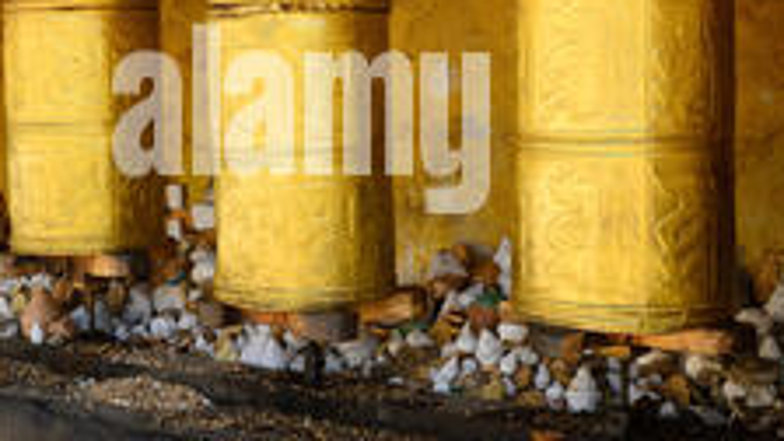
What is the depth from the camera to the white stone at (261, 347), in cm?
319.7
